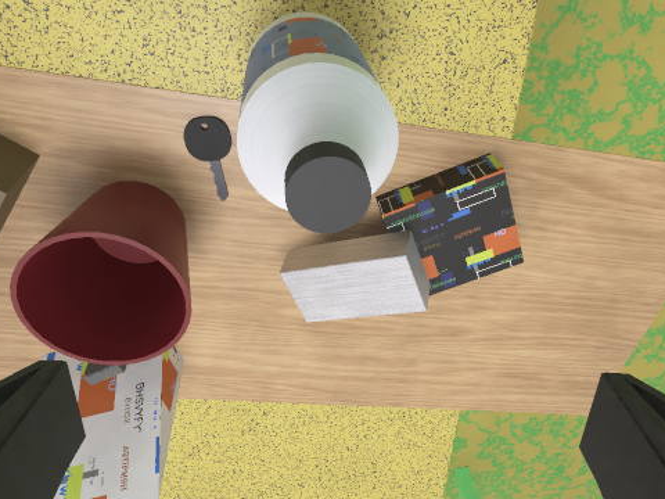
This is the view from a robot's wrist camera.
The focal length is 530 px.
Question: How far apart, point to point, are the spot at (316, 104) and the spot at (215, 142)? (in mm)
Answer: 140

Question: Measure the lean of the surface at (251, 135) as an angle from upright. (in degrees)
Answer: 35

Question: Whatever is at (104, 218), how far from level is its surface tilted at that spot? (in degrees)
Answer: 81

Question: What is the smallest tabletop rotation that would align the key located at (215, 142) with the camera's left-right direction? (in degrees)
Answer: 84

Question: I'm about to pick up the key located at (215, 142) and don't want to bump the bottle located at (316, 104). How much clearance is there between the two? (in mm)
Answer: 22

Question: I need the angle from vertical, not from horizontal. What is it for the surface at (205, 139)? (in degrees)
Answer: 90

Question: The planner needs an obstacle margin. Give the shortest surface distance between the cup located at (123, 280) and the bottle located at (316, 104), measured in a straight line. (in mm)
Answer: 68

